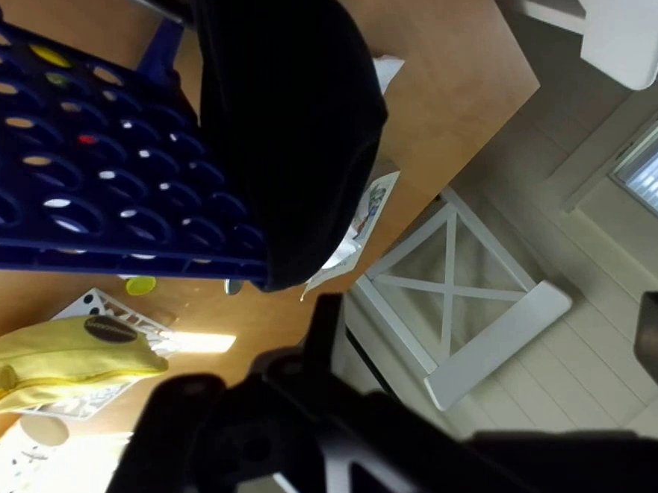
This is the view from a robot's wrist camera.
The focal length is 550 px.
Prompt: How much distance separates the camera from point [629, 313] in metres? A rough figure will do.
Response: 1.31 m

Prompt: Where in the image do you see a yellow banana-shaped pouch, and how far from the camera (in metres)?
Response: [52, 360], 0.59 m

